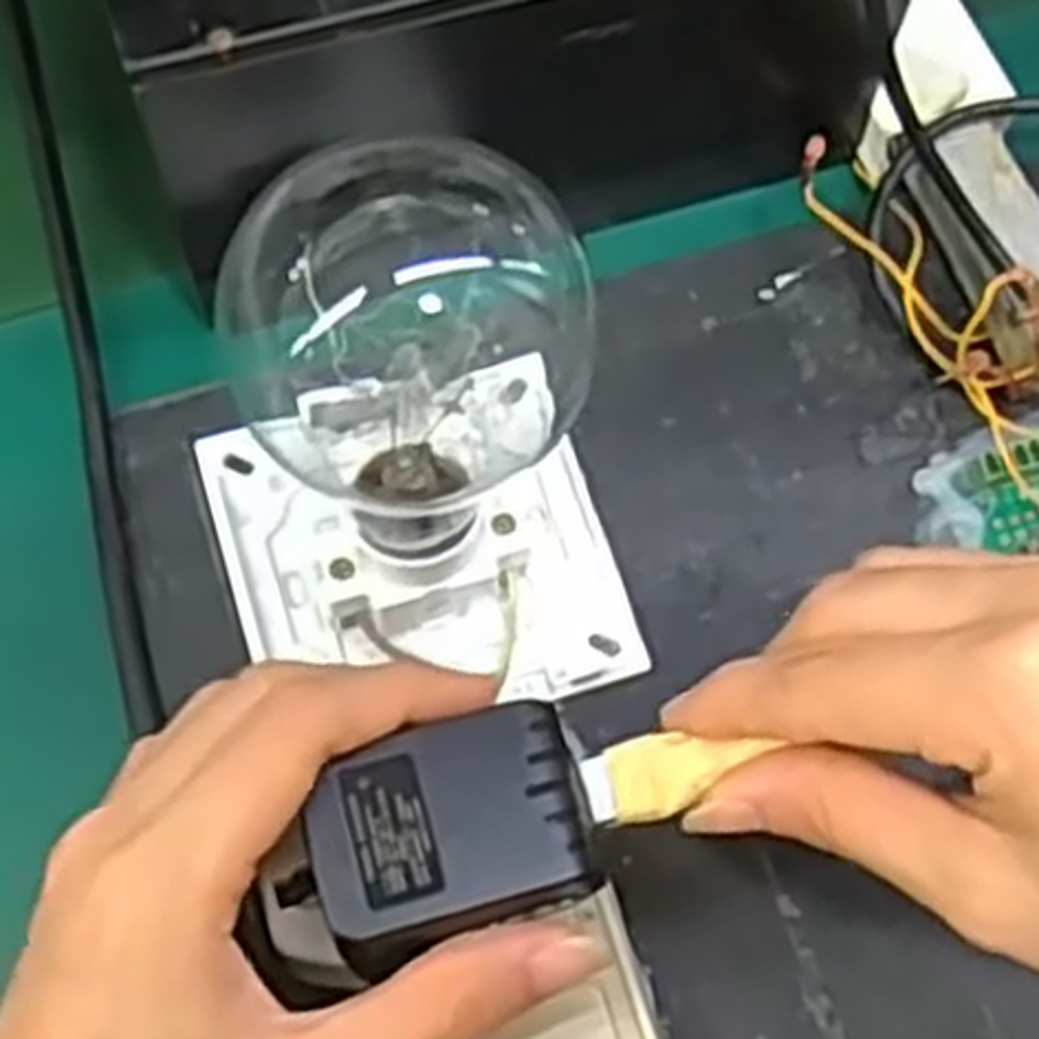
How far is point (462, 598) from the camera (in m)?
0.346
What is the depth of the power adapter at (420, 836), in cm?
28.6
